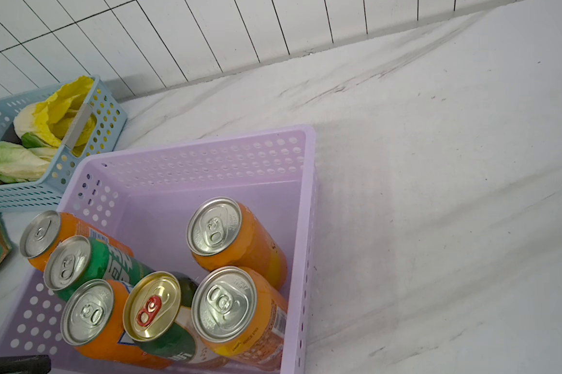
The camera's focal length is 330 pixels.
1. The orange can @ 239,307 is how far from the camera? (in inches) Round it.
9
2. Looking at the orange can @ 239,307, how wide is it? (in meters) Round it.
0.07
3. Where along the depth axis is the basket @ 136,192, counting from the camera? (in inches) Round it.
20
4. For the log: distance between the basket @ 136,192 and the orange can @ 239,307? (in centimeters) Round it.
34
